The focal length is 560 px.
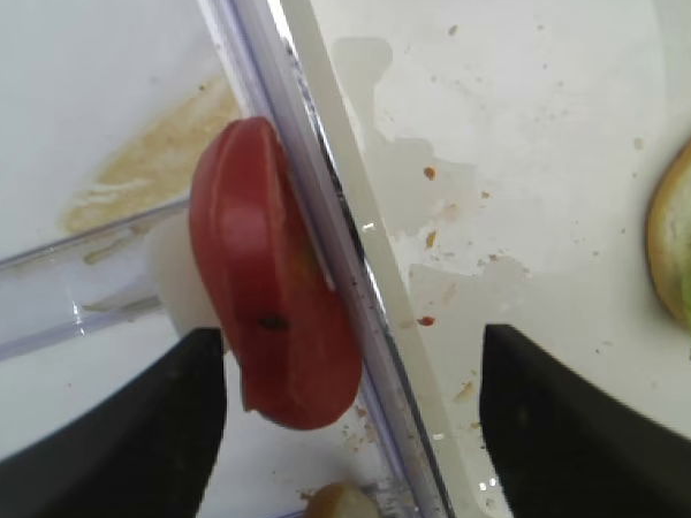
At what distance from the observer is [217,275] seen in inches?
5.37

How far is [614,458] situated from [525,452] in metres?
0.029

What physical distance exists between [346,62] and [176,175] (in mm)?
68

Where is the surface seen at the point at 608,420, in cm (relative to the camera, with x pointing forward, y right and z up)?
(7.9, 3.6, -2.2)

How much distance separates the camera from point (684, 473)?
6.5cm

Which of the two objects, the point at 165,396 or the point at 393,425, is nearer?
the point at 165,396

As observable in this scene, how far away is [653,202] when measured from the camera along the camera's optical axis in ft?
0.620

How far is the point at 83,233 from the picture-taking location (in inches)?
7.71

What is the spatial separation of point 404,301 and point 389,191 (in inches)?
1.59

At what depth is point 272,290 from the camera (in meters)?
0.134

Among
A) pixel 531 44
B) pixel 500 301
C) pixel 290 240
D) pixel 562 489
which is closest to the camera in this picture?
pixel 562 489

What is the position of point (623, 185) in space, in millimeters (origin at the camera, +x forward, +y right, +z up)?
(191, 94, 25)

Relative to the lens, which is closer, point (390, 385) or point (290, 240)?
point (290, 240)

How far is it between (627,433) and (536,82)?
0.134 m

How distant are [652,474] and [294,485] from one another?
0.185 meters

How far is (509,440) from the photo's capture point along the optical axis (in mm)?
104

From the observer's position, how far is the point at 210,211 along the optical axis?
0.132 meters

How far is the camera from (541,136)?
0.610 ft

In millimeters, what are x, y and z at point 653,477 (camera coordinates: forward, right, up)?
(64, 34, -24)

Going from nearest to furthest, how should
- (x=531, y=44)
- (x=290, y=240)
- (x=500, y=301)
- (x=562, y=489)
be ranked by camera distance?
(x=562, y=489) < (x=290, y=240) < (x=531, y=44) < (x=500, y=301)

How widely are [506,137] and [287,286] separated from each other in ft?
0.315

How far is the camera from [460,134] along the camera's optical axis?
0.185 meters

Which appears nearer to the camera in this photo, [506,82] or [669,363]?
[506,82]
